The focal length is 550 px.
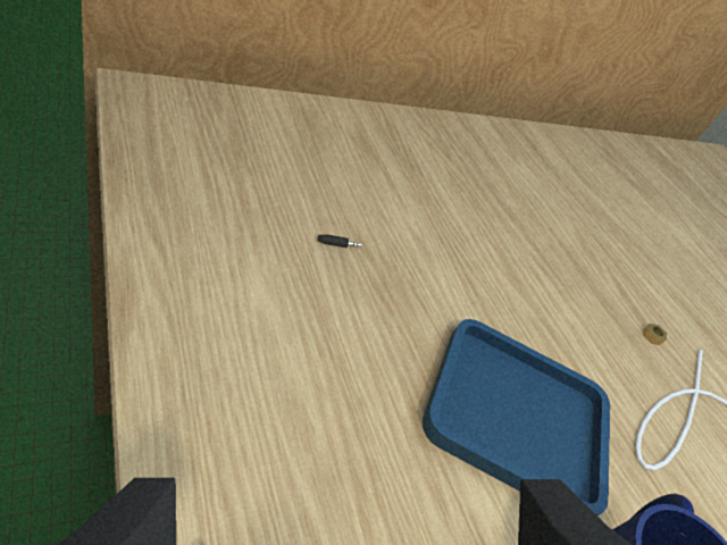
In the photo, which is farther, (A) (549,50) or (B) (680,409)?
(A) (549,50)

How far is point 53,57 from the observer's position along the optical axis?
1.99m

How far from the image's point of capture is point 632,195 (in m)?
0.78

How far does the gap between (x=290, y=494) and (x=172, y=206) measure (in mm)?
267

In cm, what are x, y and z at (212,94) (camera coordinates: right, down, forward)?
(-16.8, -19.9, 61.6)

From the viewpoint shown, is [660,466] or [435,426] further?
[660,466]

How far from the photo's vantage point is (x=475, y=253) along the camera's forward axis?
569mm

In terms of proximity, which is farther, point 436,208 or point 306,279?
point 436,208

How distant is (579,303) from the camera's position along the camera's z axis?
0.57 m

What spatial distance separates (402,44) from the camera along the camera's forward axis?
2.422 ft

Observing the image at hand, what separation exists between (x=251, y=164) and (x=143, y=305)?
0.21 meters

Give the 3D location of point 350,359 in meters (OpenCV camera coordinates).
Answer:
(-0.010, 0.067, 0.425)

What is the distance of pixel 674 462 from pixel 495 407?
165 mm

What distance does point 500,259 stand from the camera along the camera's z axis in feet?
1.89

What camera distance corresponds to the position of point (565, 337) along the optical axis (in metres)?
0.52

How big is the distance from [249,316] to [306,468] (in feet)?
0.41

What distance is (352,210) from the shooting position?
0.55 m
